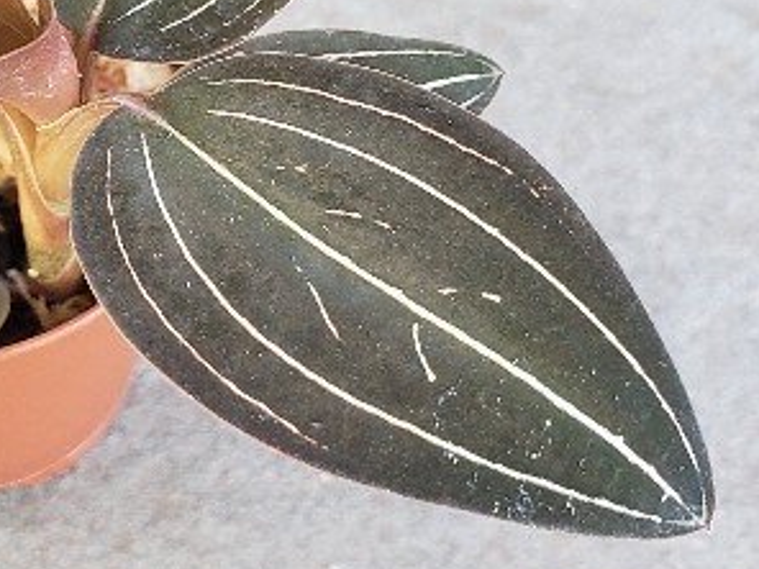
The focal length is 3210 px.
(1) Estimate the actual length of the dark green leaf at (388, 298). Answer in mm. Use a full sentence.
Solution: The estimate for the length of the dark green leaf at (388, 298) is 80 mm.
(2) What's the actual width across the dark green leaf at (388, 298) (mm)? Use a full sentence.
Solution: Edge to edge, the dark green leaf at (388, 298) spans 42 mm.
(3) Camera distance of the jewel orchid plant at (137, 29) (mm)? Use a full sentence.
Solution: The jewel orchid plant at (137, 29) appears at a camera distance of 387 mm.
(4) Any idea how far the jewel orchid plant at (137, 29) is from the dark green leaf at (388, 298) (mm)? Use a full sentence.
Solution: Measured in 3D, the distance from the jewel orchid plant at (137, 29) to the dark green leaf at (388, 298) is 49 mm.
